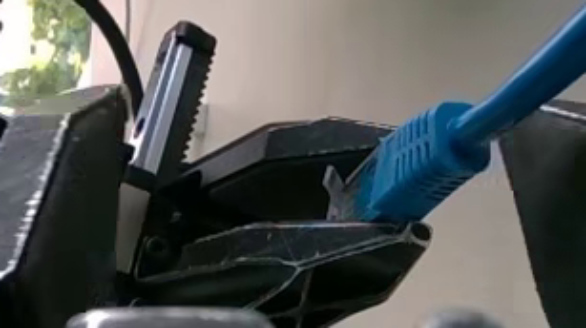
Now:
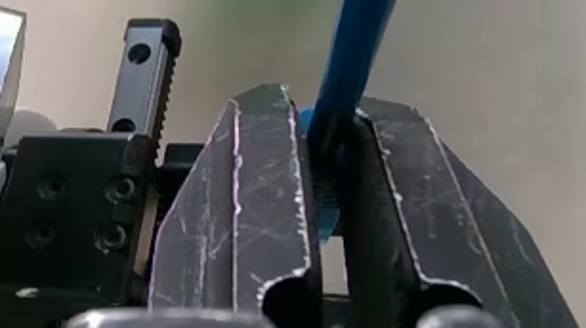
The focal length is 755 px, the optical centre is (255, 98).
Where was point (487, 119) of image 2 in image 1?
out of view
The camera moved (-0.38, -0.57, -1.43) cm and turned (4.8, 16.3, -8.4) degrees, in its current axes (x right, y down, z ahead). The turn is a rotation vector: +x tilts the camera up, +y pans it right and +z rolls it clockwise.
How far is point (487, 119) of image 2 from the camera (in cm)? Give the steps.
In image 1: out of view, so can't triangulate
Estimated depth ≈ 17.5 cm
